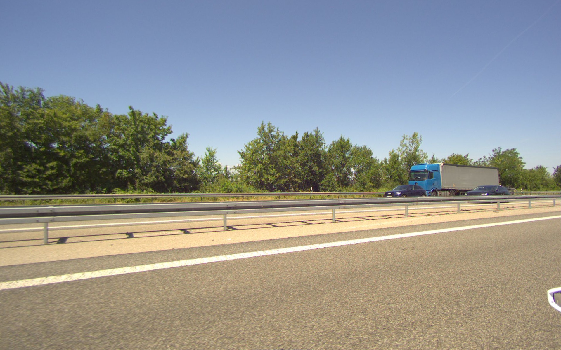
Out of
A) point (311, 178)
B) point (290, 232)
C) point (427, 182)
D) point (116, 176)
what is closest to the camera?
point (290, 232)

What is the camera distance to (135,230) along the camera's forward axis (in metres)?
7.40

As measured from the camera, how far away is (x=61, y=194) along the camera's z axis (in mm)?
20559

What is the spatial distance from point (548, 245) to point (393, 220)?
13.2ft

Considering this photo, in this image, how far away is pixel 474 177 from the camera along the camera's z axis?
37.0m

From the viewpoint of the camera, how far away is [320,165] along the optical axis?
4131cm

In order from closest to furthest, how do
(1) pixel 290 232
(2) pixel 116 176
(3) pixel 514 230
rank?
(1) pixel 290 232 < (3) pixel 514 230 < (2) pixel 116 176

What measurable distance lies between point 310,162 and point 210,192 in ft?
49.4

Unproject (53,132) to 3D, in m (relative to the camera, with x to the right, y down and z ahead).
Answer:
(-18.33, -3.46, 23.06)

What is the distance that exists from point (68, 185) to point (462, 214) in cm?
2731

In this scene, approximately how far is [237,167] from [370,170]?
65.5ft

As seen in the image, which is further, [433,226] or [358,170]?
[358,170]

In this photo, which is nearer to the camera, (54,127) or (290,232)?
(290,232)

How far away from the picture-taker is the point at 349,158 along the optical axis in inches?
1600

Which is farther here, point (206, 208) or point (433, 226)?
point (433, 226)

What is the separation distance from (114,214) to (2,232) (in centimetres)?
297

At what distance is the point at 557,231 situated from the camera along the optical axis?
331 inches

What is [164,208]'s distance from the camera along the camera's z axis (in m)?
7.01

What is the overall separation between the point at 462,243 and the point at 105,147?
2849 centimetres

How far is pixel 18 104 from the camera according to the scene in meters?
22.4

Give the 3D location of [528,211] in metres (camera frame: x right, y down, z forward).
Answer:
(11.76, 1.56, 13.76)

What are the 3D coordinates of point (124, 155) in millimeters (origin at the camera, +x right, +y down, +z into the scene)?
(-14192, -1903, 25785)

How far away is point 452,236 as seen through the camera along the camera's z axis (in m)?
7.39
